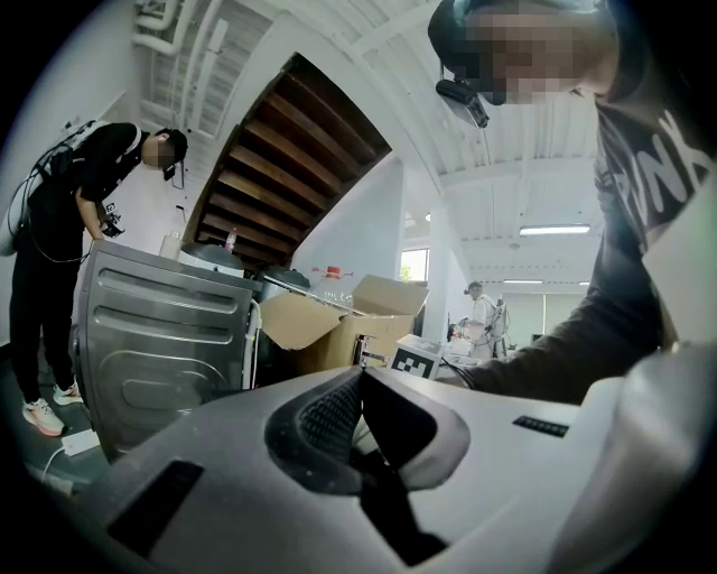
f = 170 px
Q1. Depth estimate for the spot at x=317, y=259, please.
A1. Around 204.3 centimeters.

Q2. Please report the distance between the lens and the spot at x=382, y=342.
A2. Estimated at 79.8 centimeters.

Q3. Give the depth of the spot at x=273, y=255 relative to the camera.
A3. Roughly 232.9 centimeters from the viewpoint.

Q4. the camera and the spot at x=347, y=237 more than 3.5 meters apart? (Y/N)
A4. N

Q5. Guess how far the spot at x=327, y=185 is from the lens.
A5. It's 170.1 centimeters away.

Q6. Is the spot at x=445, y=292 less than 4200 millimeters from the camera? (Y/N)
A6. Y

